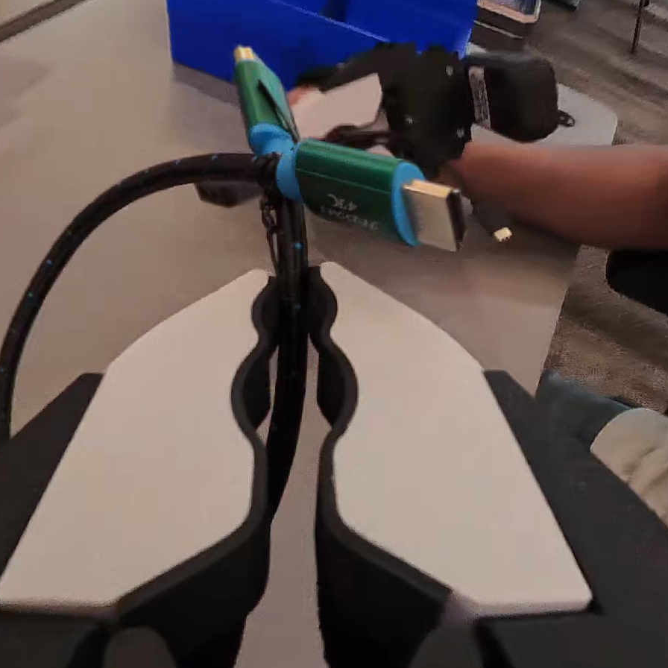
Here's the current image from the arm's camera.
| more remote of the spot at [462, 121] and the spot at [234, 471] | The spot at [462, 121]. |
| distance from camera to the spot at [10, 609] | 0.061 metres. |
| closer one (the spot at [538, 528], the spot at [633, 53]) | The spot at [538, 528]. |
| the spot at [134, 530] z distance from camera | 0.069 metres. |
